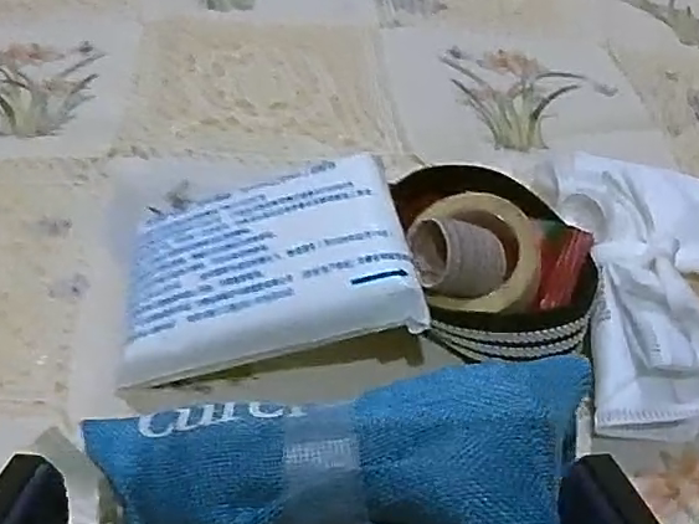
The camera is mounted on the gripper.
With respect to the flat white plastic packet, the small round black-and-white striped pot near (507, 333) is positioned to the right in the frame.
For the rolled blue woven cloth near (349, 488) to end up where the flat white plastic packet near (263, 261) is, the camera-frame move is 0.7 inches left, 1.4 inches up and 2.7 inches forward.
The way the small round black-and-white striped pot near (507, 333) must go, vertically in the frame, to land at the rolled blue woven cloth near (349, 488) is down.
